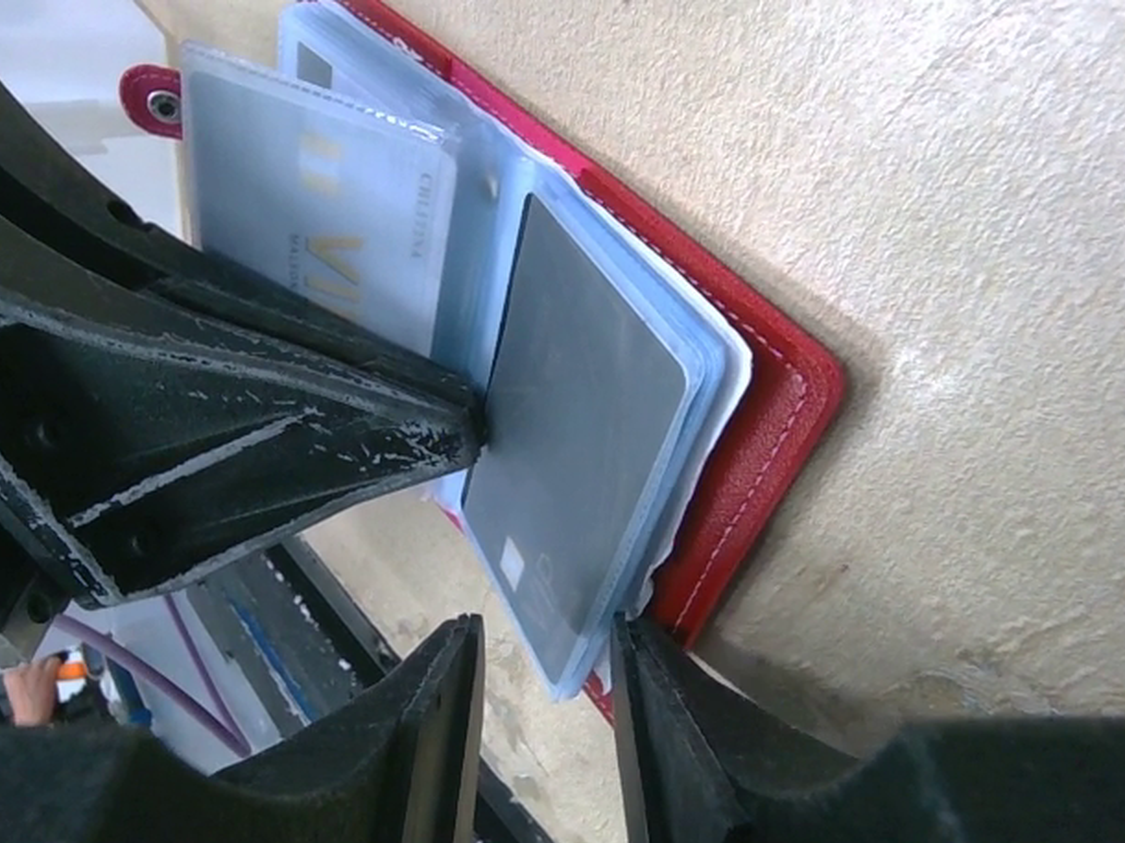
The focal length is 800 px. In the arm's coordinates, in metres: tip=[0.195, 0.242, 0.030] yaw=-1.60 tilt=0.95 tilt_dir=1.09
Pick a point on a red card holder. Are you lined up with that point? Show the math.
Red card holder: at (790, 401)
Going straight down, the gripper lands at: (591, 627)
Gap right in the picture: about 0.034 m
Gap up in the picture: about 0.052 m
Picture right, in the arm's axes = (cos(yaw), sin(yaw)) = (cos(-1.60), sin(-1.60)) = (-0.029, -1.000)
Picture up, in the arm's axes = (-sin(yaw), cos(yaw)) = (1.000, -0.029)
Move = gap right * picture right + gap up * picture up = 0.034 * (-0.029, -1.000) + 0.052 * (1.000, -0.029) = (0.051, -0.036) m
Target = tip + move = (0.195, 0.242) + (0.051, -0.036) = (0.246, 0.206) m
Distance to move = sqrt(0.051^2 + (-0.036)^2) = 0.062 m
Lined up (within 0.02 m)? 0.062 >= 0.02, so no
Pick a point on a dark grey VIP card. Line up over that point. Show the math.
Dark grey VIP card: at (585, 404)
Going straight down, the gripper lands at: (591, 627)
Gap right in the picture: about -0.003 m
Gap up in the picture: about 0.043 m
Picture right, in the arm's axes = (cos(yaw), sin(yaw)) = (cos(-1.60), sin(-1.60)) = (-0.029, -1.000)
Picture up, in the arm's axes = (-sin(yaw), cos(yaw)) = (1.000, -0.029)
Move = gap right * picture right + gap up * picture up = -0.003 * (-0.029, -1.000) + 0.043 * (1.000, -0.029) = (0.043, 0.002) m
Target = tip + move = (0.195, 0.242) + (0.043, 0.002) = (0.238, 0.244) m
Distance to move = sqrt(0.043^2 + 0.002^2) = 0.043 m
Lined up before the move (within 0.02 m)? 0.043 >= 0.02, so no
